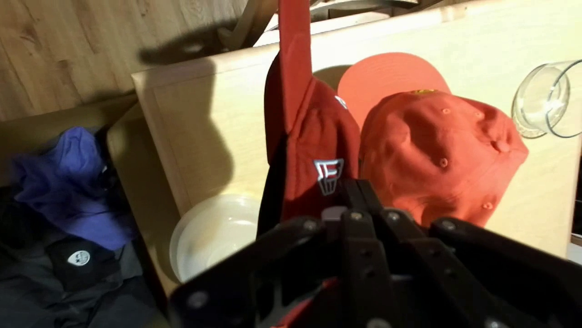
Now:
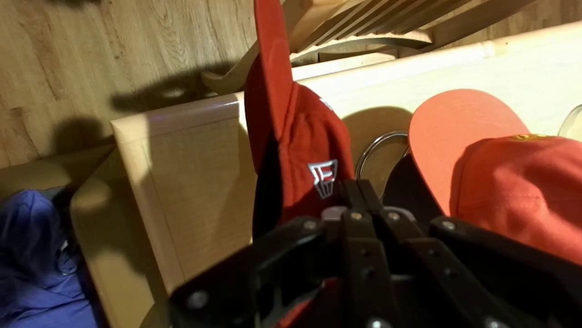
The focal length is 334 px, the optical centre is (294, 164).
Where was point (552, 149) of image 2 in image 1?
[424, 100]
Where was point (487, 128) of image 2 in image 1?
[406, 85]
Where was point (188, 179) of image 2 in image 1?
[187, 119]
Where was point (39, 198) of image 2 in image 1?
[85, 133]
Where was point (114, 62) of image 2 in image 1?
[141, 19]
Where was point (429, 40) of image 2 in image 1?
[415, 1]
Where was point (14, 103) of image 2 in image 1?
[60, 56]
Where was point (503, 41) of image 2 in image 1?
[463, 6]
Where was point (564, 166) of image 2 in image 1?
[424, 112]
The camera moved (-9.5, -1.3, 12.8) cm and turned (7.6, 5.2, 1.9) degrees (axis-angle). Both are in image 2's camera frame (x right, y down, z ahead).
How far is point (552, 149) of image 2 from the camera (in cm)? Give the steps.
In image 1: (424, 100)
Lens distortion: small
With the camera's turn undone = (424, 100) rotated by (-7.6, -5.2, -1.9) degrees = (387, 143)
Shift in x = 387 − 552 = -165 px
Pixels from centre = 387 − 294 = 93 px
Depth = (focal length × move right − pixels from centre × move ahead) / shift = (334 × (-9.5) − 93 × 12.8) / (-165) = (-3173 − 1190.4) / (-165) = -4363.4 / (-165) = 26.4 cm
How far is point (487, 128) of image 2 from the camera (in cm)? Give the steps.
In image 1: (406, 85)
Lens distortion: small
With the camera's turn undone = (406, 85) rotated by (-7.6, -5.2, -1.9) degrees = (369, 129)
Shift in x = 369 − 487 = -118 px
Pixels from centre = 369 − 294 = 75 px
Depth = (focal length × move right − pixels from centre × move ahead) / shift = (334 × (-9.5) − 75 × 12.8) / (-118) = (-3173 − 960) / (-118) = -4133 / (-118) = 35.0 cm
